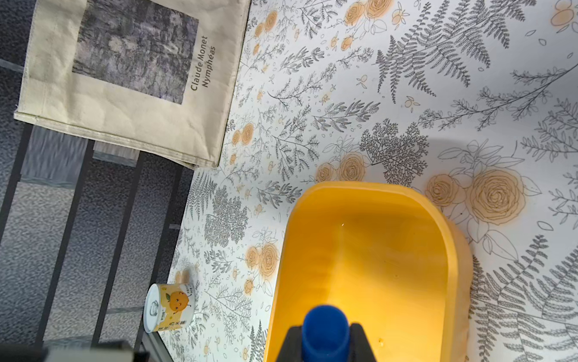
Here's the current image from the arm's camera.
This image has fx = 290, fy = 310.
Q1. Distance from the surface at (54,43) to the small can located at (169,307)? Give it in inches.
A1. approx. 16.9 inches

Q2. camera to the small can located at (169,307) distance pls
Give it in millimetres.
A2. approx. 523 millimetres

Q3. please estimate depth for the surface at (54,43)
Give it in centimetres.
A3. approx. 48.8 centimetres

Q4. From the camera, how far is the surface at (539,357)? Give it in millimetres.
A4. approx. 169 millimetres

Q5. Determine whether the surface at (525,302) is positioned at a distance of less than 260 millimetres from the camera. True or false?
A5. true

